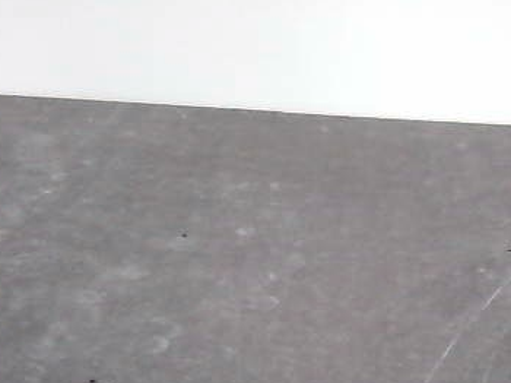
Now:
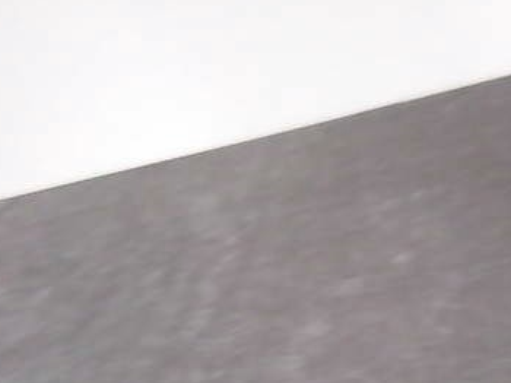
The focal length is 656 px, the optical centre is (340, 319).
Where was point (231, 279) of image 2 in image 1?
[44, 210]
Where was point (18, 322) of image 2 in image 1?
out of view
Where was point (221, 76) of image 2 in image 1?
[96, 24]
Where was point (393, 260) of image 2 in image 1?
[234, 231]
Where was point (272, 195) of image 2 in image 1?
[119, 150]
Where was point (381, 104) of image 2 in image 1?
[258, 108]
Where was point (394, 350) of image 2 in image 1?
[213, 306]
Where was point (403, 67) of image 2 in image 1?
[288, 78]
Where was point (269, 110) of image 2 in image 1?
[139, 76]
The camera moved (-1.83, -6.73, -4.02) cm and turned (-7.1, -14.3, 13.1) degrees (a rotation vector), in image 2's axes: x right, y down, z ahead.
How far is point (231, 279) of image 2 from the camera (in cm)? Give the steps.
Match in image 1: (44, 210)
Lens distortion: small
Without the rotation = (44, 210) rotated by (7.1, 14.3, -13.1) degrees = (195, 186)
Disparity in y = 186 − 279 = -93 px
Pixels from centre = 186 − 319 = -133 px
Depth = (focal length × move down − pixels from centre × move ahead) / disparity = (656 × (-6.73) − (-133) × (-4.02)) / (-93) = (-4414.88 − 534.66) / (-93) = -4949.54 / (-93) = 53.2 cm
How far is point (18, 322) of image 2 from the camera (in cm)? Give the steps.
Match in image 1: out of view, so can't triangulate
Depth by eye ≈ 56.7 cm
